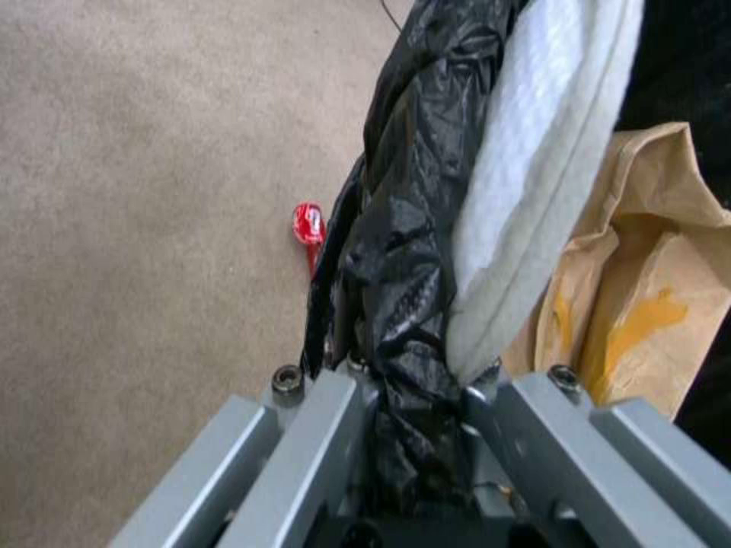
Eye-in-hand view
Tell me the distance from the viewpoint to the surface at (692, 339). [inches]
6.0 inches
how far is the surface at (691, 221) from the surface at (224, 138) in real life
[inches]
29.2 inches
The surface at (703, 286) from the surface at (692, 339), distance? [inches]
0.7 inches
Of the two, the surface at (322, 176) and the surface at (691, 221), which is closest to the camera?
the surface at (691, 221)
What distance is the surface at (703, 286) from the camera at? [inches]
5.9 inches
I want the one farther from the camera, the surface at (224, 138) or the surface at (127, 151).
the surface at (224, 138)
What's the 3D distance the surface at (322, 176) to the surface at (253, 333)? [inches]
13.7 inches
Are the camera and the surface at (253, 333) separated by more than 12 inches? Answer yes or no.
yes
